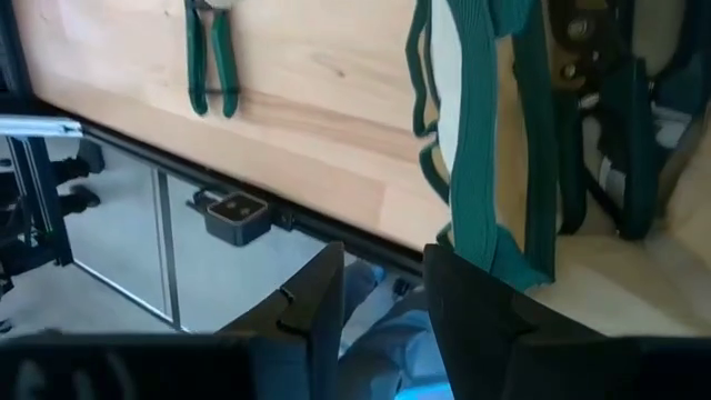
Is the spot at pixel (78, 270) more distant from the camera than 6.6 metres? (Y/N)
N.
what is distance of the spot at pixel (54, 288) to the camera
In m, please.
Its depth is about 3.025 metres.
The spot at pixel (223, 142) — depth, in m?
Somewhere near 0.367 metres.
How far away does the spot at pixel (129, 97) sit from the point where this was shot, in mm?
The camera is 415 millimetres from the spot at pixel (129, 97).
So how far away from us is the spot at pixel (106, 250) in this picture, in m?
Approximately 2.375 metres.
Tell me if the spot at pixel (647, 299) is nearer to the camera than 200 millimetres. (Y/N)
Y.
